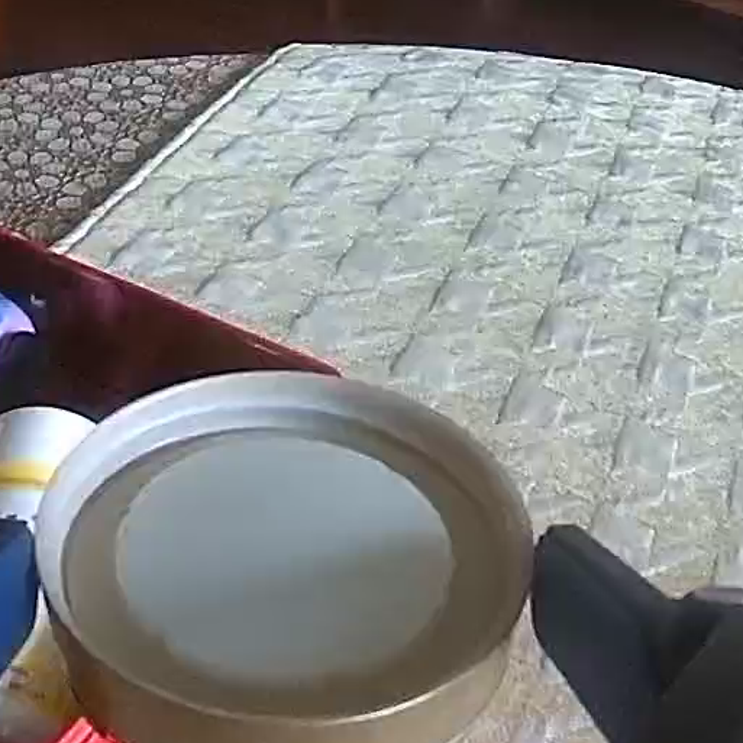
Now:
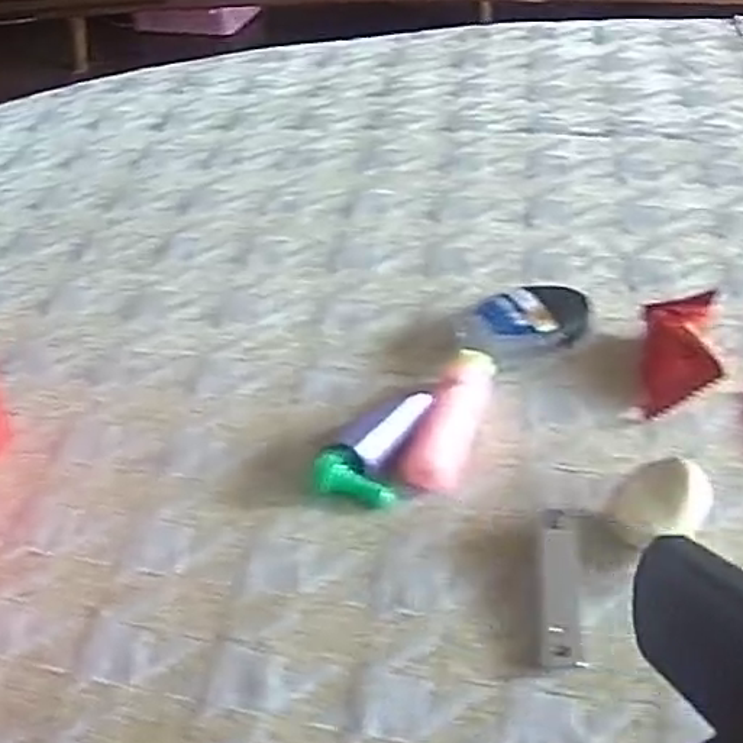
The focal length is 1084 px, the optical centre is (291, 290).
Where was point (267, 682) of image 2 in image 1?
out of view
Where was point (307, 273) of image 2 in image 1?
[717, 416]
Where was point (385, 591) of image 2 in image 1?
out of view
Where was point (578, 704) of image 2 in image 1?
out of view
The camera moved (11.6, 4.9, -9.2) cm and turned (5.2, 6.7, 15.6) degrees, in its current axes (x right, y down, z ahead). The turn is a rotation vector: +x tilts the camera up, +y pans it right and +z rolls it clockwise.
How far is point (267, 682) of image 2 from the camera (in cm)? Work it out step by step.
Same point in image 1: out of view, so can't triangulate
Depth by eye ≈ 29.6 cm
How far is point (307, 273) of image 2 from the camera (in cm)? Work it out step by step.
Same point in image 1: (717, 416)
Lens distortion: too large to triangulate
Depth by eye ≈ 47.5 cm
